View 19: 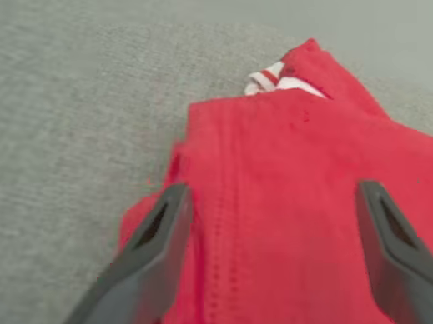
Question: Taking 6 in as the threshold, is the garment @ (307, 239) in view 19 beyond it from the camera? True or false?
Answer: false

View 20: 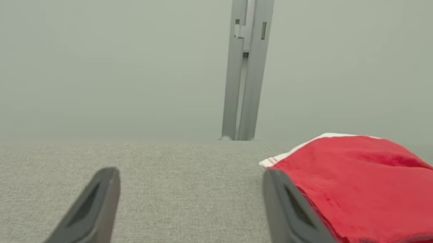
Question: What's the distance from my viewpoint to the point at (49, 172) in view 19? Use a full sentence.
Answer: The depth of the point at (49, 172) in view 19 is 5.4 in.

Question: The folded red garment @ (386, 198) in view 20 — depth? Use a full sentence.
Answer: Seen from the camera, the folded red garment @ (386, 198) in view 20 lies at a depth of 11.9 in.

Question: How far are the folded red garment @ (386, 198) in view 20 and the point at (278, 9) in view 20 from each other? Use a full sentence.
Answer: The Euclidean distance from the folded red garment @ (386, 198) in view 20 to the point at (278, 9) in view 20 measures 21.5 in.

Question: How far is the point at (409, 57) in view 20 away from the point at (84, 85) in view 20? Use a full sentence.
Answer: The vector from the point at (409, 57) in view 20 to the point at (84, 85) in view 20 has a length of 28.3 in.

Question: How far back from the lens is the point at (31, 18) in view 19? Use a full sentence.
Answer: The estimated depth of the point at (31, 18) in view 19 from the camera is 7.1 in.

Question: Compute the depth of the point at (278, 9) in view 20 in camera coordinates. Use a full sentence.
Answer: Looking through the camera, the point at (278, 9) in view 20 is about 30.2 in away.

